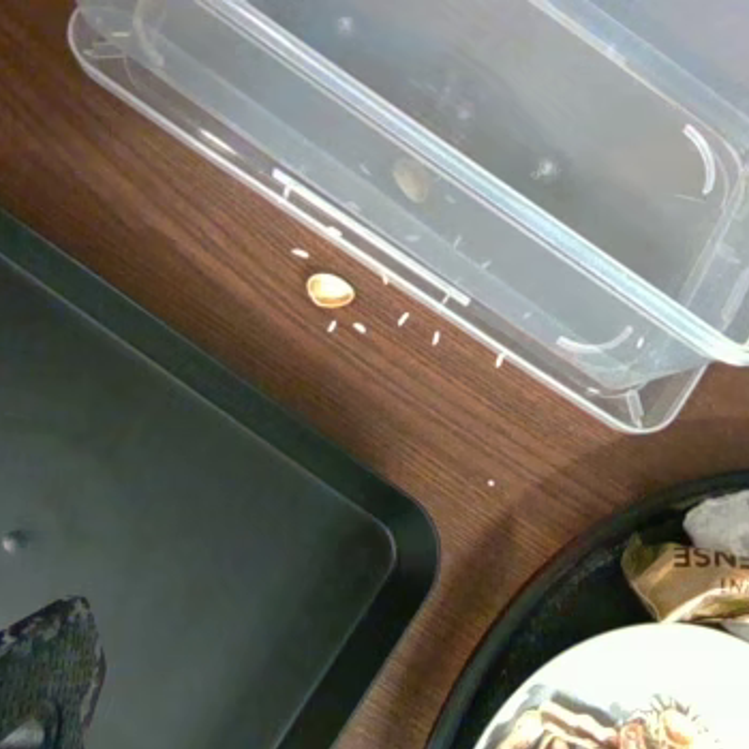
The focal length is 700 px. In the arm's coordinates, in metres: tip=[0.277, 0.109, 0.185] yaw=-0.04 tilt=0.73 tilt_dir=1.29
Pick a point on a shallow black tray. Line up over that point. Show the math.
Shallow black tray: at (576, 602)
Where the gripper would land: (336, 588)
Error right in the image ≈ 0.102 m
Error up in the image ≈ -0.006 m
Image right, in the arm's axes = (cos(yaw), sin(yaw)) = (cos(-0.04), sin(-0.04)) = (0.999, -0.040)
Image up, in the arm's axes = (-sin(yaw), cos(yaw)) = (0.040, 0.999)
Move = error right × image right + error up × image up = 0.102 × (0.999, -0.040) + (-0.006) × (0.040, 0.999) = (0.102, -0.010) m
New position = tip + move = (0.277, 0.109) + (0.102, -0.010) = (0.379, 0.099) m
Distance to move = √(0.102² + (-0.010)²) = 0.102 m
Lined up to begin with (within 0.02 m)? 0.102 ≥ 0.02, so no
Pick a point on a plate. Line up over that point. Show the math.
Plate: at (647, 664)
Where the gripper would land: (336, 588)
Error right in the image ≈ 0.127 m
Error up in the image ≈ -0.030 m
Image right, in the arm's axes = (cos(yaw), sin(yaw)) = (cos(-0.04), sin(-0.04)) = (0.999, -0.040)
Image up, in the arm's axes = (-sin(yaw), cos(yaw)) = (0.040, 0.999)
Move = error right × image right + error up × image up = 0.127 × (0.999, -0.040) + (-0.030) × (0.040, 0.999) = (0.126, -0.035) m
New position = tip + move = (0.277, 0.109) + (0.126, -0.035) = (0.403, 0.074) m
Distance to move = √(0.126² + (-0.035)²) = 0.131 m
Lined up to begin with (within 0.02 m)? 0.131 ≥ 0.02, so no
